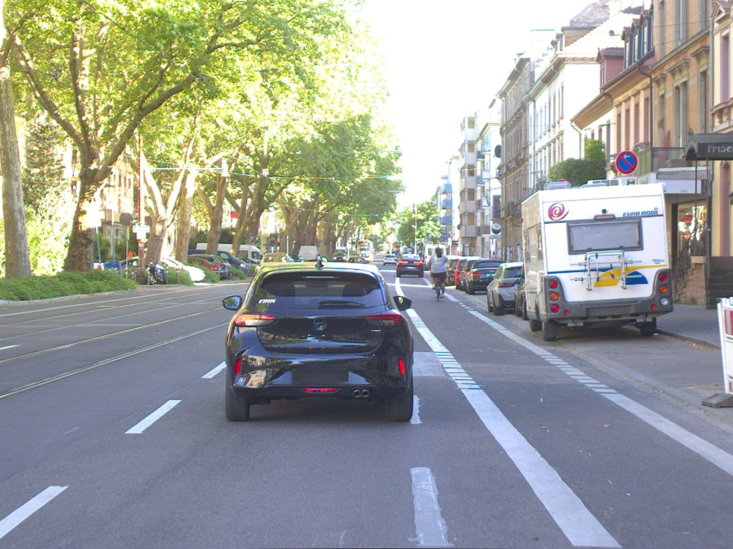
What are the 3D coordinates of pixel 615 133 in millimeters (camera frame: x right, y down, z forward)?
(11288, -6376, 71227)

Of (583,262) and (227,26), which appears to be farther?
(227,26)

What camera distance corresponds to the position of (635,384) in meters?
19.8

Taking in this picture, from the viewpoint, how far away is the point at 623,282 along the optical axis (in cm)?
2789

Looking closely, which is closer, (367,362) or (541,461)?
(541,461)

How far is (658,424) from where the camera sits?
14.7 m

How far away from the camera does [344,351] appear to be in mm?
13348

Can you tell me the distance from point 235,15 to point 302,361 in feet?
155

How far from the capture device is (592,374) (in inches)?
841

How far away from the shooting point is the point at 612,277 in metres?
27.9

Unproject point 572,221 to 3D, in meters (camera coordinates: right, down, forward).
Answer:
(3.68, -0.94, 27.95)

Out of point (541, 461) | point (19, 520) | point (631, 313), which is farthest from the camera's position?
point (631, 313)

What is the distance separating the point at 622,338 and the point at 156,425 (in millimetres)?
16374

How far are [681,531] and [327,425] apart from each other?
18.2 feet

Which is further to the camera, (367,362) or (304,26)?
(304,26)

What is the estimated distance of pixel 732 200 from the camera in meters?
44.8

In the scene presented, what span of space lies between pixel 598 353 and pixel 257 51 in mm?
38411

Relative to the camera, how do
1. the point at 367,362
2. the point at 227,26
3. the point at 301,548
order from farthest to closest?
the point at 227,26 > the point at 367,362 > the point at 301,548

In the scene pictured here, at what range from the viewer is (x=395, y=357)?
13404mm

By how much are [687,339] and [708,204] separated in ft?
48.3

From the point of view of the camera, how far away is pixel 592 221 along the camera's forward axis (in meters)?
28.0

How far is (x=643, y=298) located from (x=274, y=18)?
104ft

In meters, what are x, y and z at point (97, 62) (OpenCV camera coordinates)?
(-11.06, -8.67, 64.59)
